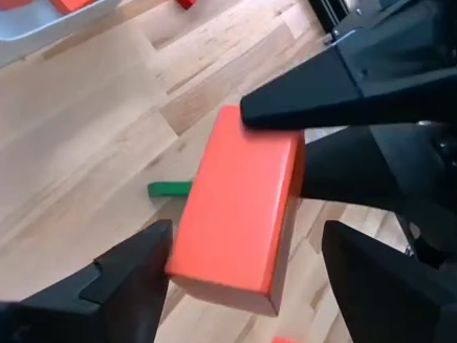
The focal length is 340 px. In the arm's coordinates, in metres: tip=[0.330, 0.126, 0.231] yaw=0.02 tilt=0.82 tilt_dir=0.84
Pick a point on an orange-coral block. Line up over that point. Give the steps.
Orange-coral block: pixel (232, 217)
Spot straight below the gripper: (254, 237)
Offset right in the image ≈ -0.013 m
Offset up in the image ≈ 0.005 m
Image right, in the arm's axes = (cos(yaw), sin(yaw)) = (cos(0.02), sin(0.02)) = (1.000, 0.020)
Image up, in the arm's axes = (-sin(yaw), cos(yaw)) = (-0.020, 1.000)
Move = offset right × image right + offset up × image up = -0.013 × (1.000, 0.020) + 0.005 × (-0.020, 1.000) = (-0.013, 0.005) m
New position = tip + move = (0.330, 0.126) + (-0.013, 0.005) = (0.317, 0.131) m
Length of the move = √((-0.013)² + 0.005²) = 0.014 m
Lined up before moving (within 0.02 m)? 0.014 < 0.02, so yes
